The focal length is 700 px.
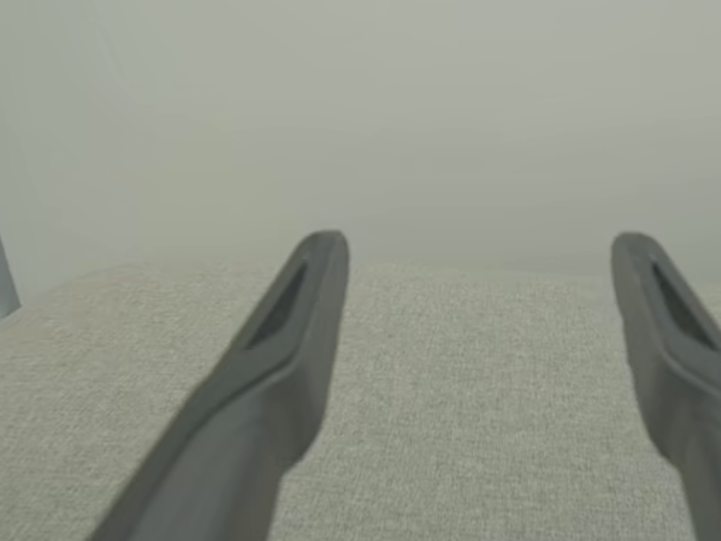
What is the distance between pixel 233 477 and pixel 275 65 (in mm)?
711

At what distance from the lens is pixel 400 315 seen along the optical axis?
423 millimetres

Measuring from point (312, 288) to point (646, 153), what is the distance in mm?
657

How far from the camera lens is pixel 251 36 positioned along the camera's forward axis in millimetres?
732

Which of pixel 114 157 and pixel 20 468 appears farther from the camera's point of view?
pixel 114 157

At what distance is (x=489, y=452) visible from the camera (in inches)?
12.24

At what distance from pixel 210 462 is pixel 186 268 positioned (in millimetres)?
469

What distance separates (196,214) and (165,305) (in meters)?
0.407

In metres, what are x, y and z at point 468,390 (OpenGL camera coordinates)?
(0.054, -0.060, -0.351)

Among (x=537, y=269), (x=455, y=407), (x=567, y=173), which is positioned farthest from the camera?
(x=537, y=269)

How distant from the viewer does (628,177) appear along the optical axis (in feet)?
2.247

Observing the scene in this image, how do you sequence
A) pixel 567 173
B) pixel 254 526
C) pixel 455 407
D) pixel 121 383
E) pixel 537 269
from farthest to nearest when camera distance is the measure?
pixel 537 269
pixel 567 173
pixel 121 383
pixel 455 407
pixel 254 526

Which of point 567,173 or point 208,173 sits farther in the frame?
point 208,173

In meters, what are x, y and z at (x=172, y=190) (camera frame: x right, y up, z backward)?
(-0.213, 0.094, -0.855)

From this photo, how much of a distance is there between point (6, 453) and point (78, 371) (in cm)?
6.2

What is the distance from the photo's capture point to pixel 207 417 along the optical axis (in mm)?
77

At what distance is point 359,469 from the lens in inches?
12.33

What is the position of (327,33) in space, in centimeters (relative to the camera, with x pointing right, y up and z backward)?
(-3.3, 24.0, -70.6)

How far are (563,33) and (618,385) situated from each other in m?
0.418

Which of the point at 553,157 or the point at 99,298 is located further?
the point at 553,157

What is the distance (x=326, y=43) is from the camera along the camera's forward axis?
71.1cm

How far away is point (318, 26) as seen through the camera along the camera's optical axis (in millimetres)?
705

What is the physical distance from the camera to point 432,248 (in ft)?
2.605
